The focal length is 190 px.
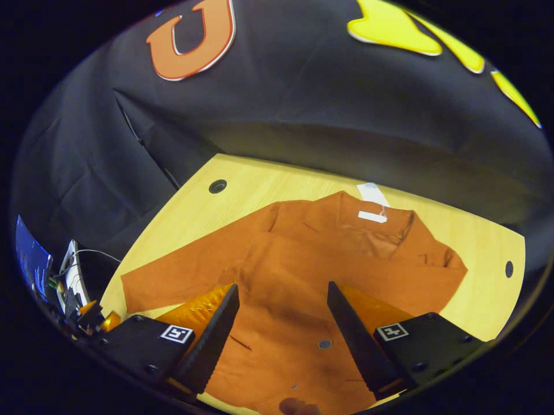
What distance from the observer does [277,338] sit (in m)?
0.227

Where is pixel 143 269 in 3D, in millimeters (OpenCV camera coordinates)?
(-352, 180, 366)

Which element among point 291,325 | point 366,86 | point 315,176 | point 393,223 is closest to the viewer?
point 366,86

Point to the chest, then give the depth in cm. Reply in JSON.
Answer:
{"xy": [409, 282], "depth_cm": 23.4}

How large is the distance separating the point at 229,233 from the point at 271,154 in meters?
0.254

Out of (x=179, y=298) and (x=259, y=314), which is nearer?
(x=259, y=314)

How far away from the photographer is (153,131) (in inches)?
20.70

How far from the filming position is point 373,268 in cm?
27.2

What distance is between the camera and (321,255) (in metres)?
0.313

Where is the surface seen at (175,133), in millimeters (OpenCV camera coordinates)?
(-358, -297, 533)

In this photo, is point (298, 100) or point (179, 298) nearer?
point (298, 100)

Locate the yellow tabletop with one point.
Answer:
[479,300]

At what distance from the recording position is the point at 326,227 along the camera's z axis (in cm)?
34.9

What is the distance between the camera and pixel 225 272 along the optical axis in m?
0.326

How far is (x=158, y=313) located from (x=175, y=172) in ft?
2.085

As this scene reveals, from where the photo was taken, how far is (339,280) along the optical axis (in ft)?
0.901

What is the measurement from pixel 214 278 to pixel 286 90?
1.326ft

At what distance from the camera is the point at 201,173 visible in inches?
23.41

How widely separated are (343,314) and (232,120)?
0.437m
